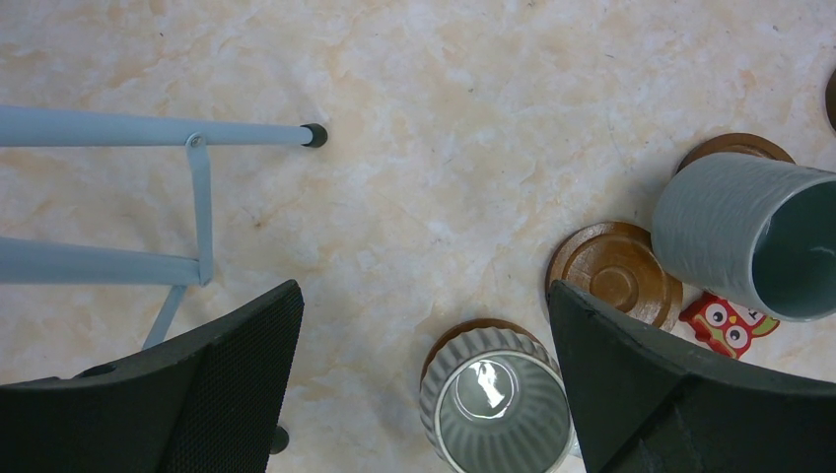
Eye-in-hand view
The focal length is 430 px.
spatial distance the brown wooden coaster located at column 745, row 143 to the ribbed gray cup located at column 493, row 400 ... 30.4 cm.
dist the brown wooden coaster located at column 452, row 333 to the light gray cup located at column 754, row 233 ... 21.1 cm.
